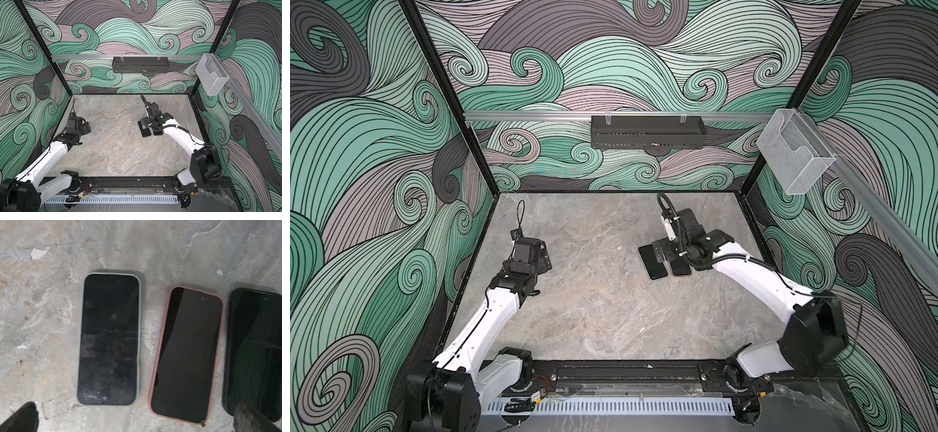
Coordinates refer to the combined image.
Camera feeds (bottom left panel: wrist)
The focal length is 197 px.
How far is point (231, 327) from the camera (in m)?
0.25
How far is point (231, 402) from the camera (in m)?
0.24
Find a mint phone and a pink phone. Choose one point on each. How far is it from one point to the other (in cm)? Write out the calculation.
Mint phone: pixel (108, 340), depth ≈ 24.2 cm
Pink phone: pixel (186, 355), depth ≈ 24.2 cm
Difference across the image ≈ 9.6 cm
Depth difference = 24.2 - 24.2 = 0.0 cm
Distance = √(difference across the image² + depth difference²) = √(9.6² + 0.0²) = 9.6 cm
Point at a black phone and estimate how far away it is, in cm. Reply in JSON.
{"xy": [254, 353], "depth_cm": 24.7}
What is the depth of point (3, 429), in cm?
7.0
